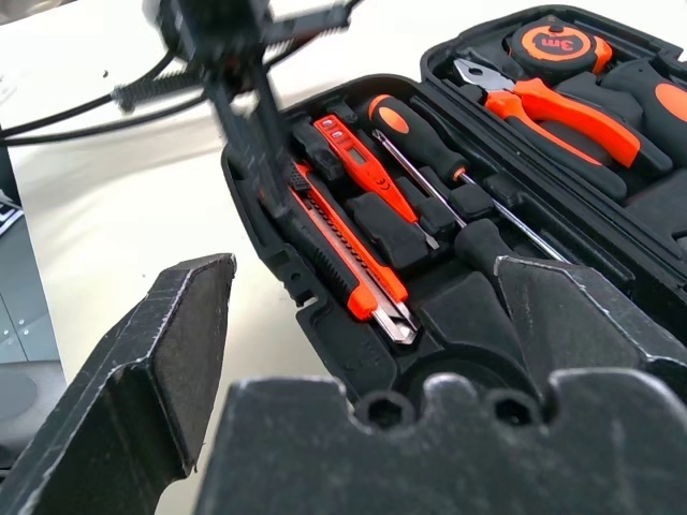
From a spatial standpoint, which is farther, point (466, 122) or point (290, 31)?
point (466, 122)

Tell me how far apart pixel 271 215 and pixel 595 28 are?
26.3 centimetres

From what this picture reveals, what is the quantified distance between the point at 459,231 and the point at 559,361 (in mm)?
145

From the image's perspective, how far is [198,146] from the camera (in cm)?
31.0

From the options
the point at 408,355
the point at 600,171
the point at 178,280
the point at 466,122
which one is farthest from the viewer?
the point at 466,122

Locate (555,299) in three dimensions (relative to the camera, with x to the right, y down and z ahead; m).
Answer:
(0.040, 0.008, 0.078)

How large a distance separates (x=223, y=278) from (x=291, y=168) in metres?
0.17

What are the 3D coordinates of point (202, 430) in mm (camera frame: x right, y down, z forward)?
(-24, 31, 75)

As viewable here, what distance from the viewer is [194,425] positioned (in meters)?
0.07

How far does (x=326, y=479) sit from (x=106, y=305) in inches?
9.29

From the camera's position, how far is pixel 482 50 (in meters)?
0.30

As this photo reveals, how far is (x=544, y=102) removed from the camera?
25.4 centimetres

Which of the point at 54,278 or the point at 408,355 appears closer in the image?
the point at 408,355

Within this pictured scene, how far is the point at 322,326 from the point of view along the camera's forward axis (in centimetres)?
18.9

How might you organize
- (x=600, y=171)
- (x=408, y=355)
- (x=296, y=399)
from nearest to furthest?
(x=296, y=399) → (x=408, y=355) → (x=600, y=171)

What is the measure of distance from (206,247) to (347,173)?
0.10m

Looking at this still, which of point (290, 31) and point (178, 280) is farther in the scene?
point (290, 31)

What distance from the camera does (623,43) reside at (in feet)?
0.92

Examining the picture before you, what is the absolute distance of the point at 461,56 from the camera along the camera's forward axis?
0.986 feet

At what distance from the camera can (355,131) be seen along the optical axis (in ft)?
0.91

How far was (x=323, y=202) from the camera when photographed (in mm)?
235

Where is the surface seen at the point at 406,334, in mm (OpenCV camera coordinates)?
(30, 35, 188)

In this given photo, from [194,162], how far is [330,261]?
0.15 m
